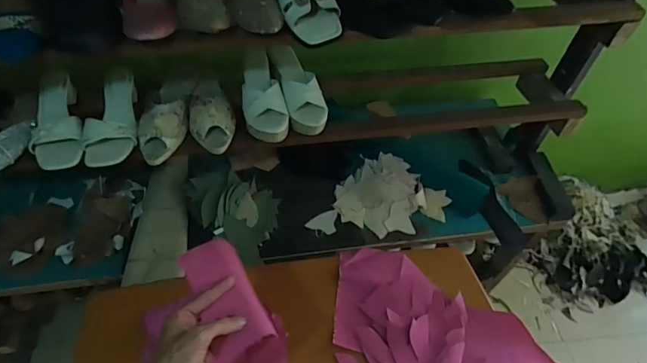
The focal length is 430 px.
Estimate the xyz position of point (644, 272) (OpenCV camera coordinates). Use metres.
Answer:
(1.175, 0.331, 1.690)

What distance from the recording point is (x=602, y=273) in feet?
5.464

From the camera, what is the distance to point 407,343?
759 millimetres

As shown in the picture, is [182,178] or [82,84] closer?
[82,84]

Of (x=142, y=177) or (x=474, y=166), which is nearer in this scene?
(x=142, y=177)

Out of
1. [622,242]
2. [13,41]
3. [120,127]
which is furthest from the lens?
[622,242]

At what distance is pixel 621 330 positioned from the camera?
5.201 feet

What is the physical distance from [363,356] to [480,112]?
66.1 cm

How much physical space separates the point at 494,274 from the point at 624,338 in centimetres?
56.3

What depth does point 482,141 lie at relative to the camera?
120.7 cm

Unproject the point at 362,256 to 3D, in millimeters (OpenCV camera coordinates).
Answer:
(75, 148, 863)

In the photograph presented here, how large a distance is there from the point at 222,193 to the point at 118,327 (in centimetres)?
34.2

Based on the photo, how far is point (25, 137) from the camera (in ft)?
2.531

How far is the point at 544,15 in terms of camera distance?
78.1cm

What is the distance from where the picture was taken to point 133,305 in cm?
76.4

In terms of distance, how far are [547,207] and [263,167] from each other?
2.326 feet

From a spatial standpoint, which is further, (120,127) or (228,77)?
(228,77)

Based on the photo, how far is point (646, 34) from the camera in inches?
65.42

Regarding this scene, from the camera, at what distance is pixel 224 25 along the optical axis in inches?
24.65

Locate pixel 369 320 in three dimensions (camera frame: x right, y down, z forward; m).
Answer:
(0.079, 0.247, 0.781)

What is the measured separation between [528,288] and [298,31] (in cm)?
139.7

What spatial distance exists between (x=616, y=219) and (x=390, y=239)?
1336mm

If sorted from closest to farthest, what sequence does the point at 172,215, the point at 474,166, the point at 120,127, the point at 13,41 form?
the point at 13,41, the point at 120,127, the point at 172,215, the point at 474,166
